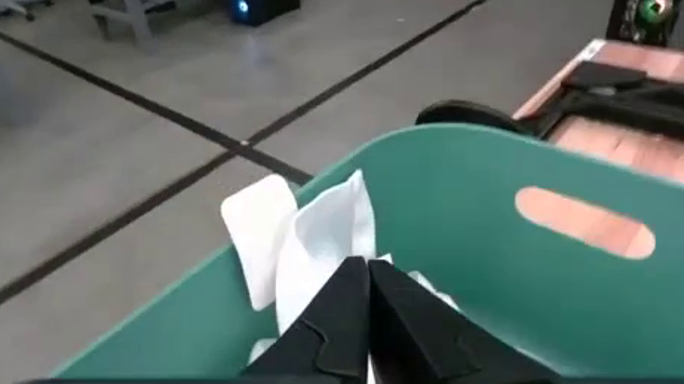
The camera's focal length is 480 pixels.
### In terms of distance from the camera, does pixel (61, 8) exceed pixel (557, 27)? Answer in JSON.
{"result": true}

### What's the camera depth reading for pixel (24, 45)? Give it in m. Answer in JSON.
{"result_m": 3.61}

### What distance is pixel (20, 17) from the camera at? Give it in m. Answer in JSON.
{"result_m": 4.18}

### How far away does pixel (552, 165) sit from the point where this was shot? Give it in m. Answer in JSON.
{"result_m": 0.22}

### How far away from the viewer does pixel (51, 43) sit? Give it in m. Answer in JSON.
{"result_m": 3.55}

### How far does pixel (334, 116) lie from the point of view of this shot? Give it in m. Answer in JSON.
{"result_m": 2.27}

